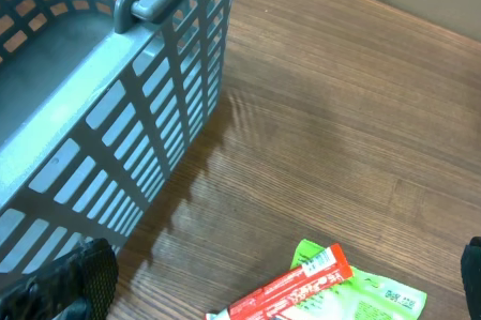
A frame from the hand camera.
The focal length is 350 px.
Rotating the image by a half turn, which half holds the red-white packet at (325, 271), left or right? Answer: Left
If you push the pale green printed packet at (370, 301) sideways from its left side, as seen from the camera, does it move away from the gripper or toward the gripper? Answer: Away from the gripper
